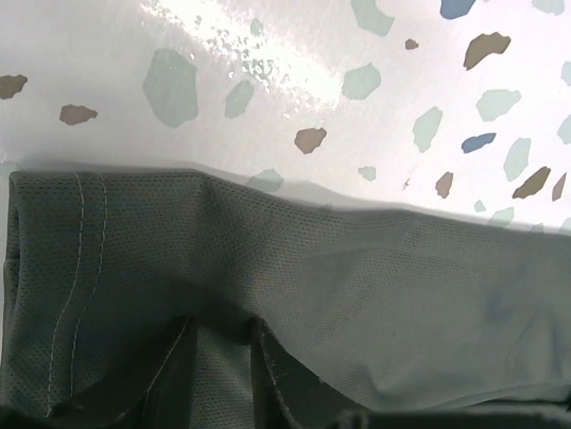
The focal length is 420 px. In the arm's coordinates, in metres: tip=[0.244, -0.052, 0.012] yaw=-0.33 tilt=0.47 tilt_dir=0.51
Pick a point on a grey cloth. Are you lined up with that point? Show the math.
Grey cloth: pixel (415, 311)
Going straight down, the gripper lands at: (218, 316)
Offset right in the image: about 0.095 m
Offset up in the image: about -0.021 m
Image right, in the arm's axes = (cos(yaw), sin(yaw)) = (cos(-0.33), sin(-0.33)) = (0.946, -0.324)
Image up, in the arm's axes = (-sin(yaw), cos(yaw)) = (0.324, 0.946)
Move = offset right * image right + offset up * image up = 0.095 * (0.946, -0.324) + (-0.021) * (0.324, 0.946) = (0.083, -0.051) m
Goal = tip + move = (0.244, -0.052) + (0.083, -0.051) = (0.327, -0.103) m
Distance to move = sqrt(0.083^2 + (-0.051)^2) = 0.097 m
Lined up (within 0.02 m)? 0.097 >= 0.02, so no
